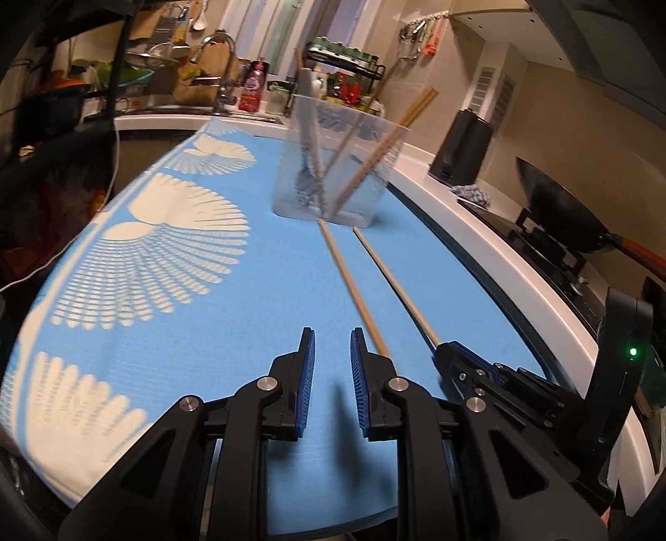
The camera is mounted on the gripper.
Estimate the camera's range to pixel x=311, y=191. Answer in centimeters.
~31.2 cm
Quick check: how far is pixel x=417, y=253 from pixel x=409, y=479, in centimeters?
~33.3 cm
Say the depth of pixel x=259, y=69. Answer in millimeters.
~874 mm
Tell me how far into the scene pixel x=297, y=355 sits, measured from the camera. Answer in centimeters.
~9.5 cm
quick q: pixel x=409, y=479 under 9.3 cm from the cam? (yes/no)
yes
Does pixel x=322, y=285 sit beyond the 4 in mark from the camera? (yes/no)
yes
